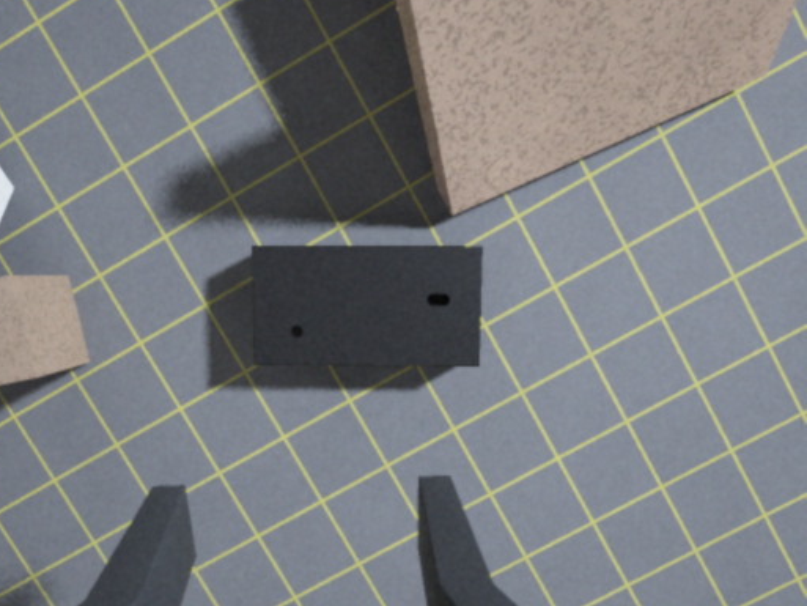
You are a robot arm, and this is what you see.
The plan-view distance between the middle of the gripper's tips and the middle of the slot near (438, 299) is 5 cm.
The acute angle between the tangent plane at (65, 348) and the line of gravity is 0°.
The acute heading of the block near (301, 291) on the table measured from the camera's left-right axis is 1°.
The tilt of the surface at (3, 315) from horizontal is 0°.
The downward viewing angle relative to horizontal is 87°.
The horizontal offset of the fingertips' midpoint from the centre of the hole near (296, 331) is 3 cm.
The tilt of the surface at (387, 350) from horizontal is 0°.
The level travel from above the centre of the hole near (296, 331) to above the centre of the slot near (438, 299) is 6 cm.
